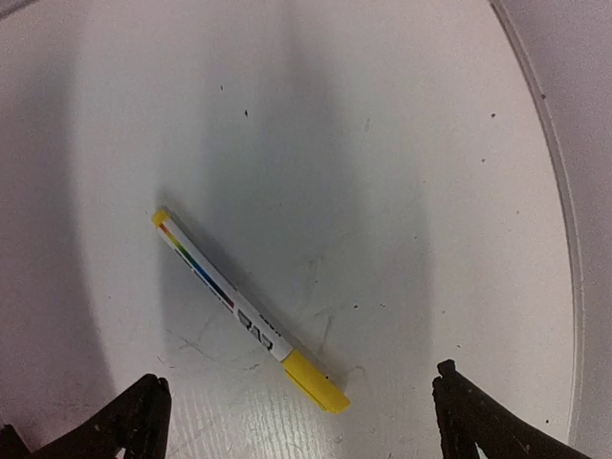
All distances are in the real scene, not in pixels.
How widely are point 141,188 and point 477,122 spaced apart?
0.677ft

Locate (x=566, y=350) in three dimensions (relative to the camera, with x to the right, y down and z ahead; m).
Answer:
(0.187, 0.084, 0.167)

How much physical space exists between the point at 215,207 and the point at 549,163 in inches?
8.71

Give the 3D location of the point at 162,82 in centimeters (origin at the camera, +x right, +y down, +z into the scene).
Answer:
(-8.4, -9.0, 17.6)

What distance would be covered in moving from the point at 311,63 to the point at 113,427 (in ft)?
0.645

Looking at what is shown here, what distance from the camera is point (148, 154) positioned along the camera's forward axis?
17.0 centimetres

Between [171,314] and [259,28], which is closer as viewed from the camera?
[171,314]

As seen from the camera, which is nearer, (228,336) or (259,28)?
(228,336)

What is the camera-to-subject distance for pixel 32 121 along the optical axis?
6.69 inches

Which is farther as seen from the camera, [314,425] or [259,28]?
[259,28]

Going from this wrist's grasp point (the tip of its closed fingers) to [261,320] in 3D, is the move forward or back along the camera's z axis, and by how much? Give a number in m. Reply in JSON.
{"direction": "forward", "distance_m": 0.068}

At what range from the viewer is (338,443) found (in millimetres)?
156

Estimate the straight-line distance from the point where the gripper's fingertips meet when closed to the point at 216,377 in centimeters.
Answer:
8.3

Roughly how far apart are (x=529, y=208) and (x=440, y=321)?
0.096 m

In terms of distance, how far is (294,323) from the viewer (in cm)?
16.3

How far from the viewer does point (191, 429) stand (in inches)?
6.04

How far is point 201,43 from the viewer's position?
18.0 cm

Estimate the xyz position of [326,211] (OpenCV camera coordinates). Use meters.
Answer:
(0.014, -0.009, 0.170)

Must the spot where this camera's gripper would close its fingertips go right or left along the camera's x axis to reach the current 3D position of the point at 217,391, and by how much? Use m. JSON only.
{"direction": "left", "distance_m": 0.045}

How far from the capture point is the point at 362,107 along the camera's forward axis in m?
0.178

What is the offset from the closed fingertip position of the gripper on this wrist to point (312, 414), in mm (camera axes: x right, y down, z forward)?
(5, 47, 64)

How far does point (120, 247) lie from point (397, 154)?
0.162 m

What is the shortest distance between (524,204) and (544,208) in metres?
0.019

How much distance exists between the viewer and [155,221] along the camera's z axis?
0.533 feet

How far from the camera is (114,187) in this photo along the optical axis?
0.548 feet
